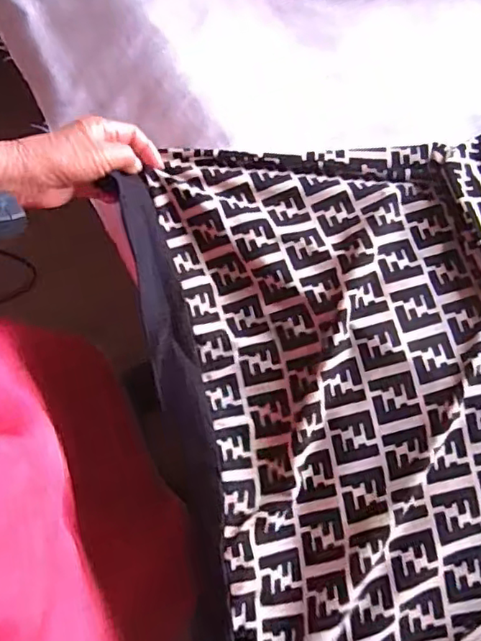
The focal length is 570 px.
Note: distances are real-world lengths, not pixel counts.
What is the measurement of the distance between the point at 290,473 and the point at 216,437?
64 millimetres

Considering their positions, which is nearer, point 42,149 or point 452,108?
point 42,149

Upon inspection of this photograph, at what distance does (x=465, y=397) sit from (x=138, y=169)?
0.328m

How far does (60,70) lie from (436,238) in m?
0.415

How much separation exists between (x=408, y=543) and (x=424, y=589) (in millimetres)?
30

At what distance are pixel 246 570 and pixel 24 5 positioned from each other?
0.568 metres

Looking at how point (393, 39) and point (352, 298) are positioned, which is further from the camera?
point (393, 39)

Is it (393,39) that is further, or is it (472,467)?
(393,39)

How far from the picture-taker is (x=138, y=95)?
53.1 cm

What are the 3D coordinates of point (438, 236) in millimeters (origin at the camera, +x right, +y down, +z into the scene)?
(171, -76, 479)

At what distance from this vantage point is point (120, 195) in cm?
48.6

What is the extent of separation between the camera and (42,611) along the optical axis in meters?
0.409

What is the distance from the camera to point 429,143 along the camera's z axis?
1.606 ft

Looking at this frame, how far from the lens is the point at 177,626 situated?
2.034 feet

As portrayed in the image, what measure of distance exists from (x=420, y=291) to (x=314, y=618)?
0.249m

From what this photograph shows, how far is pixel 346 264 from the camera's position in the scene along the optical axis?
0.477m

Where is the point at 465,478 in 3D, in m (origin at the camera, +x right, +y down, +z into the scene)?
(0.172, 0.113, 0.454)

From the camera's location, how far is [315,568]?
46.3 cm

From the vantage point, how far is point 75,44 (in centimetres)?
54.9

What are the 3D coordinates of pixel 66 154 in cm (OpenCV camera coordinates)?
(-13.6, -13.4, 44.4)

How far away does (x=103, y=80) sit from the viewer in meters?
0.534
